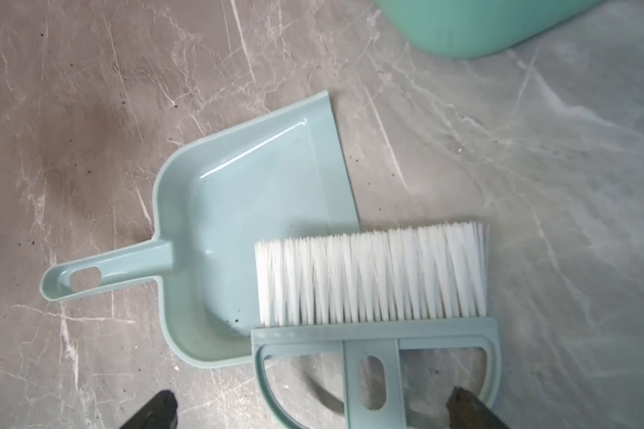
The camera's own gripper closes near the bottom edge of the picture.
Query: Which way should you move, and how far in each direction, so you point directly at the brush at pixel [373, 274]? Report lengths in cm. Use signs: + is right and up.
Result: 3.1, 0.5
Query: Ignoring left-right and up-down, how far ahead of the fingers along the tool axis is the brush at pixel [373, 274]? Report lengths in cm.
Result: 5.9
